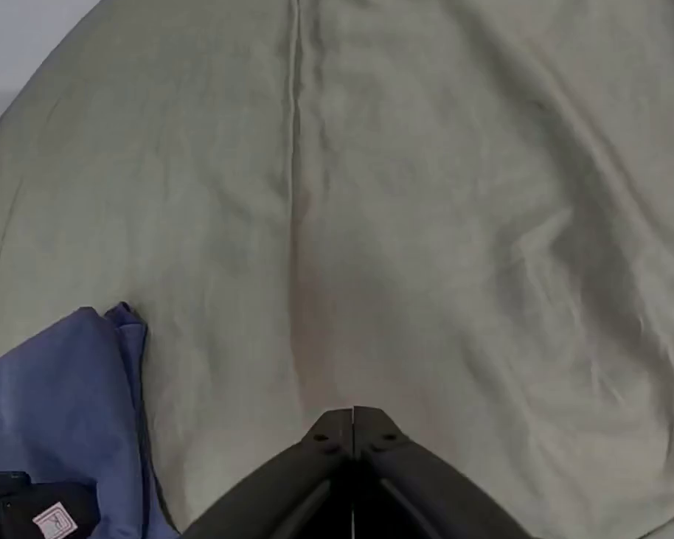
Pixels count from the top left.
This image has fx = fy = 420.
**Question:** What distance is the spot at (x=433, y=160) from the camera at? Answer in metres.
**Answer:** About 0.191 m

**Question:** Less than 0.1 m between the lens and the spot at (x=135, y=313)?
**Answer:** No

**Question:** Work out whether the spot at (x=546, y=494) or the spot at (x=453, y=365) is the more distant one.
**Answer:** The spot at (x=453, y=365)

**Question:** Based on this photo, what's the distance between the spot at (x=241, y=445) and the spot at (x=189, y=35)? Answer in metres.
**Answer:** About 0.405 m

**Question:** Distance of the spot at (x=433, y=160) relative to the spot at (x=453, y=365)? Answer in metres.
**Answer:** About 0.096 m

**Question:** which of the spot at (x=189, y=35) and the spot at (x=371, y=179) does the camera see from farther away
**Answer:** The spot at (x=189, y=35)

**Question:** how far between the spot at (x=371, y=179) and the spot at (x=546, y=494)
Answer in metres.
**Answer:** About 0.159 m

